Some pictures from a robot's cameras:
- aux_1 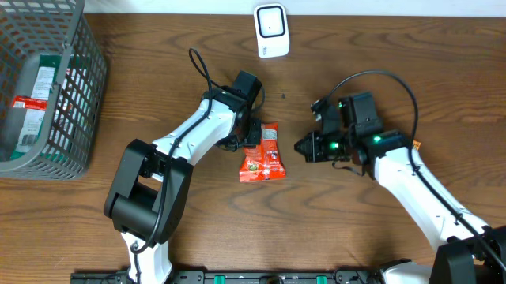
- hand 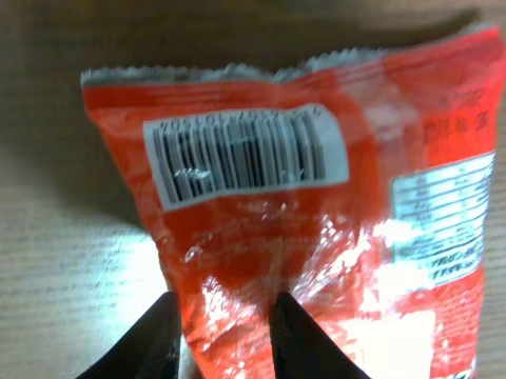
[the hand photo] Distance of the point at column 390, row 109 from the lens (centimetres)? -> 8.8
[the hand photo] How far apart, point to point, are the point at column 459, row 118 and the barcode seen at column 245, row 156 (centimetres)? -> 5.7
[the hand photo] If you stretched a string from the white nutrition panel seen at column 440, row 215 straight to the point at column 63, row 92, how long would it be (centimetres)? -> 10.4
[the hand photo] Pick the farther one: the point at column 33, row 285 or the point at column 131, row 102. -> point at column 33, row 285
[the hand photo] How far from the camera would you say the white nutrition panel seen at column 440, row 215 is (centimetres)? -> 9.2
